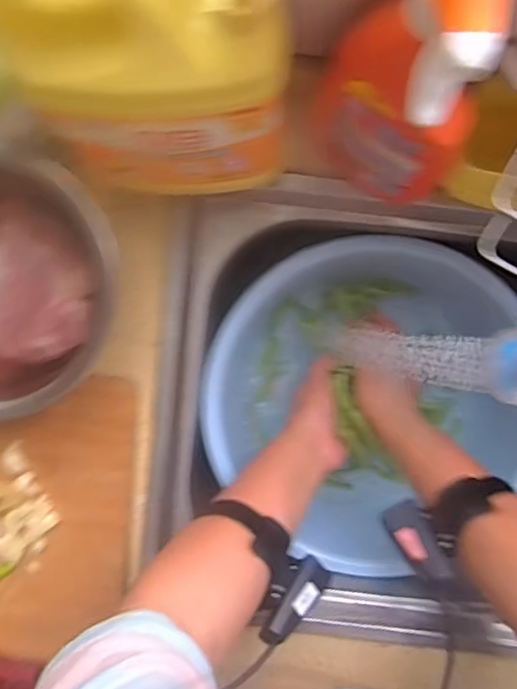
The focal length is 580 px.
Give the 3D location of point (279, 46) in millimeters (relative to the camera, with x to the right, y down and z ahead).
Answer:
(11, -150, 291)

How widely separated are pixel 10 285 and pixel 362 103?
0.946 feet

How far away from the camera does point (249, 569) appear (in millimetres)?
427

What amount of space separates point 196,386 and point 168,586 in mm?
178

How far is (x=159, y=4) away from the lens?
266mm

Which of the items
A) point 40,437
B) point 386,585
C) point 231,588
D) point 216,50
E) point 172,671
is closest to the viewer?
point 216,50

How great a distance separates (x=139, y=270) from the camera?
1.583ft

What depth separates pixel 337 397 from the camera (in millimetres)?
580

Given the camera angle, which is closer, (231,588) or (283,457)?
(231,588)

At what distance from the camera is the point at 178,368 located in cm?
50.6

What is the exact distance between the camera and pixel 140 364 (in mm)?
496

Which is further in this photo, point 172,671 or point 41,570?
point 41,570

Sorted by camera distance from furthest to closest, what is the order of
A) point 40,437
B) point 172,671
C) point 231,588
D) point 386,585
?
point 386,585, point 40,437, point 231,588, point 172,671

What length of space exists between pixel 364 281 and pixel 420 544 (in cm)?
27.4

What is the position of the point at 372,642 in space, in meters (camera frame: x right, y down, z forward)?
(0.104, 0.273, 0.533)

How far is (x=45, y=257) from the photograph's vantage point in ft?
1.444

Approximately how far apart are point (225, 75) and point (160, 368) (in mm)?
271

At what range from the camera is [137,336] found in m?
0.492

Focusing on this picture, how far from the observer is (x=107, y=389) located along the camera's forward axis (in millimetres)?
486

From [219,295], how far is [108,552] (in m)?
0.246

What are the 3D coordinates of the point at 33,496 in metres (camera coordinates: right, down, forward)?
(-0.190, 0.129, 0.494)

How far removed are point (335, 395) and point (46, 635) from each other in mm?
340

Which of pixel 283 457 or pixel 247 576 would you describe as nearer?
pixel 247 576
